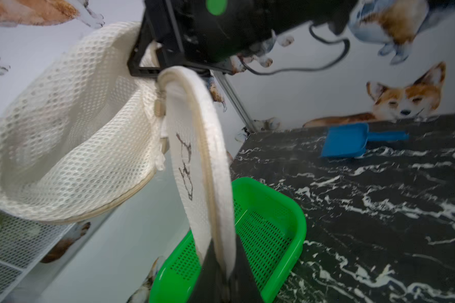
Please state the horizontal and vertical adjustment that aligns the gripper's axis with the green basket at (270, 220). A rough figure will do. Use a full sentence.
It's 5 inches to the right and 12 inches down in the gripper's frame.

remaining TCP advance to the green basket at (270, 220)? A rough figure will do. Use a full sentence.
Moving straight along its axis, the tool tip reaches the level of the green basket at (270, 220) after 11 inches.

